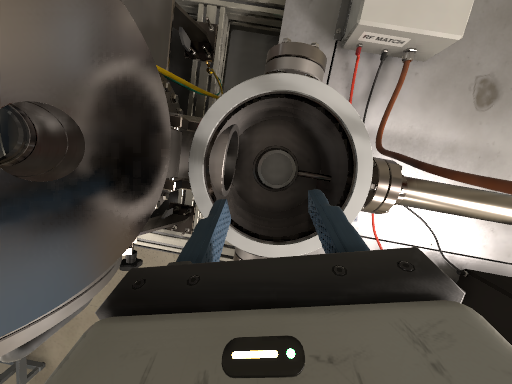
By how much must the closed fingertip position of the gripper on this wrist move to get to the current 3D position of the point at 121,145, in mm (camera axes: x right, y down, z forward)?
(-99, -42, -33)

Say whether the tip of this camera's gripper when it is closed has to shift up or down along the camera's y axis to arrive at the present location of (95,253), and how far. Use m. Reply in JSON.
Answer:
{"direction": "down", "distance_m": 0.029}

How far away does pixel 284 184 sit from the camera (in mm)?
256

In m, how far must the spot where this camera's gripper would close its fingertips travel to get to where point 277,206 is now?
0.167

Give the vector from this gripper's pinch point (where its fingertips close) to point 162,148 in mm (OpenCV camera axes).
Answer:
(-90, -48, 5)

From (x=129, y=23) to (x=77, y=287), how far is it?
163 mm

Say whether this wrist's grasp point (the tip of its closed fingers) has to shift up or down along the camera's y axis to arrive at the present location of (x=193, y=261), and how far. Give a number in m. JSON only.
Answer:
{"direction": "down", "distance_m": 0.023}

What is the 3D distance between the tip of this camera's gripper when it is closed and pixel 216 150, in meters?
0.089

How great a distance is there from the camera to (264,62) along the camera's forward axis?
1.708 ft

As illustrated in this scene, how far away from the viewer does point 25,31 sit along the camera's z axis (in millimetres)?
79

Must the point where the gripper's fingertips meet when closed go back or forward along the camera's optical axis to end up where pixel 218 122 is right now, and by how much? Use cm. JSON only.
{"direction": "forward", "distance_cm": 2.9}

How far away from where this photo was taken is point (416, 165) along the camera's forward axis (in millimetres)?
240

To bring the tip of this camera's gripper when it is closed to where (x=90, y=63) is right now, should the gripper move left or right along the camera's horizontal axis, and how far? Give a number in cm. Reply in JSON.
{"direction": "left", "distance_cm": 9.6}

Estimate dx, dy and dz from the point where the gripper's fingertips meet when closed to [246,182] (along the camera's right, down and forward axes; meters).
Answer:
(-0.025, -0.026, 0.161)

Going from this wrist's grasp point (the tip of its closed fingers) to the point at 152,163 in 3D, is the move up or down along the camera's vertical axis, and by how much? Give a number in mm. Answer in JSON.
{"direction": "up", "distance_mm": 34}

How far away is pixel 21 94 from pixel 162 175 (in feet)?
0.322

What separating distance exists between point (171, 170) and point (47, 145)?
0.276 feet

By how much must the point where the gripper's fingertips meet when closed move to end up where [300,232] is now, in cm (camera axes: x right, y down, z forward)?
(4.0, 3.5, 6.0)

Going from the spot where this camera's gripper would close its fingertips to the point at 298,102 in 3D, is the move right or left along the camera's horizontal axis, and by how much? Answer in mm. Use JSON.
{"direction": "right", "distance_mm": 34}

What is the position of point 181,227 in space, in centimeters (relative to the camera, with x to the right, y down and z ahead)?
(-19.6, 9.4, 52.1)
